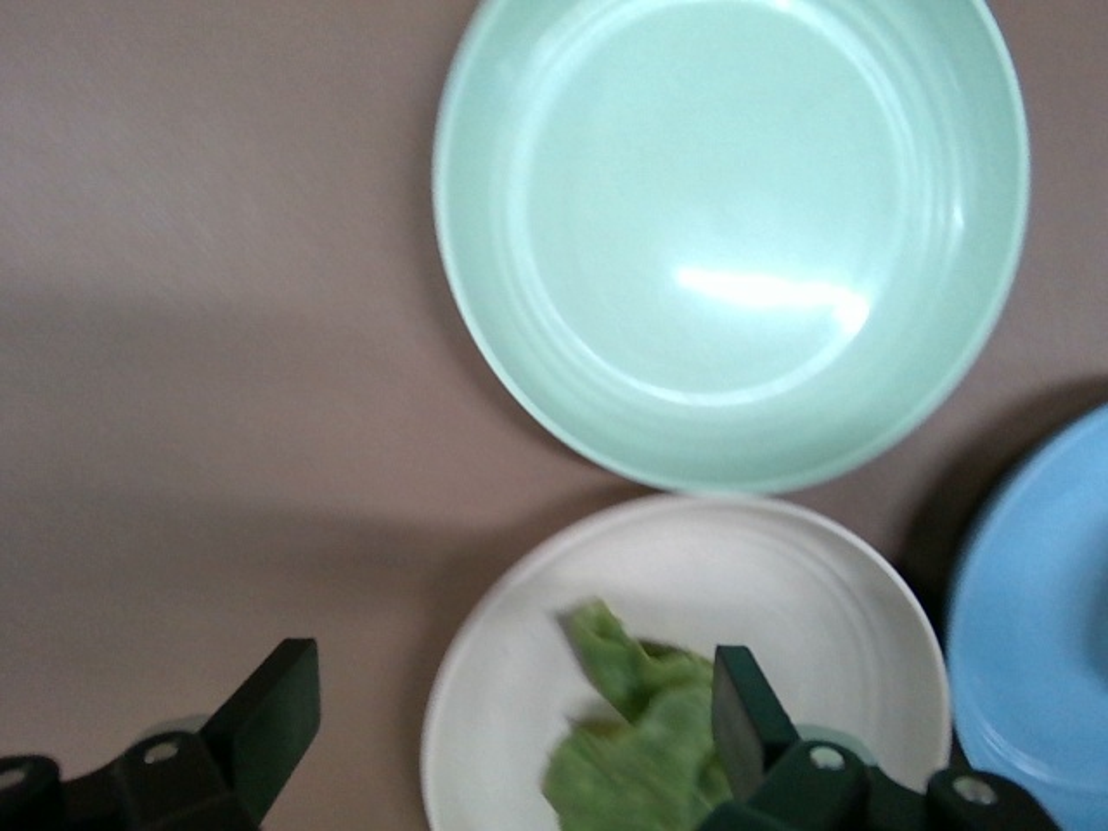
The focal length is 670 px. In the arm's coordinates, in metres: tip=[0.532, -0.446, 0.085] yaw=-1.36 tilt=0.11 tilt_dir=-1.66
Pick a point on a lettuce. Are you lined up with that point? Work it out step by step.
Lettuce: pixel (641, 743)
Where the gripper would land: (509, 582)
Offset right in the image ≈ 0.047 m
Offset up in the image ≈ -0.068 m
Image right, in the arm's axes = (cos(yaw), sin(yaw)) = (cos(-1.36), sin(-1.36)) = (0.209, -0.978)
Image up, in the arm's axes = (-sin(yaw), cos(yaw)) = (0.978, 0.209)
Move = offset right · image right + offset up · image up = 0.047 · (0.209, -0.978) + (-0.068) · (0.978, 0.209) = (-0.057, -0.060) m
New position = tip + move = (0.532, -0.446) + (-0.057, -0.060) = (0.475, -0.506) m
Length of the move = √((-0.057)² + (-0.060)²) = 0.083 m
Lined up (within 0.02 m)? 0.083 ≥ 0.02, so no
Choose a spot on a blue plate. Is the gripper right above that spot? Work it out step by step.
Blue plate: pixel (1037, 622)
Where the gripper would land: (509, 582)
Offset right in the image ≈ 0.211 m
Offset up in the image ≈ -0.035 m
Image right, in the arm's axes = (cos(yaw), sin(yaw)) = (cos(-1.36), sin(-1.36)) = (0.209, -0.978)
Image up, in the arm's axes = (-sin(yaw), cos(yaw)) = (0.978, 0.209)
Move = offset right · image right + offset up · image up = 0.211 · (0.209, -0.978) + (-0.035) · (0.978, 0.209) = (0.010, -0.214) m
New position = tip + move = (0.532, -0.446) + (0.010, -0.214) = (0.542, -0.660) m
Length of the move = √(0.010² + (-0.214)²) = 0.214 m
Lined up (within 0.02 m)? 0.214 ≥ 0.02, so no
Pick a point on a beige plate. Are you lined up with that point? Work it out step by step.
Beige plate: pixel (520, 676)
Where the gripper would land: (509, 582)
Offset right in the image ≈ 0.003 m
Offset up in the image ≈ -0.043 m
Image right, in the arm's axes = (cos(yaw), sin(yaw)) = (cos(-1.36), sin(-1.36)) = (0.209, -0.978)
Image up, in the arm's axes = (-sin(yaw), cos(yaw)) = (0.978, 0.209)
Move = offset right · image right + offset up · image up = 0.003 · (0.209, -0.978) + (-0.043) · (0.978, 0.209) = (-0.041, -0.012) m
New position = tip + move = (0.532, -0.446) + (-0.041, -0.012) = (0.491, -0.458) m
Length of the move = √((-0.041)² + (-0.012)²) = 0.043 m
Lined up (within 0.02 m)? 0.043 ≥ 0.02, so no
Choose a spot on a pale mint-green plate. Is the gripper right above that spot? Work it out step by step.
Pale mint-green plate: pixel (727, 232)
Where the gripper would land: (509, 582)
Offset right in the image ≈ 0.082 m
Offset up in the image ≈ 0.119 m
Image right, in the arm's axes = (cos(yaw), sin(yaw)) = (cos(-1.36), sin(-1.36)) = (0.209, -0.978)
Image up, in the arm's axes = (-sin(yaw), cos(yaw)) = (0.978, 0.209)
Move = offset right · image right + offset up · image up = 0.082 · (0.209, -0.978) + 0.119 · (0.978, 0.209) = (0.134, -0.055) m
New position = tip + move = (0.532, -0.446) + (0.134, -0.055) = (0.666, -0.501) m
Length of the move = √(0.134² + (-0.055)²) = 0.145 m
Lined up (within 0.02 m)? 0.145 ≥ 0.02, so no
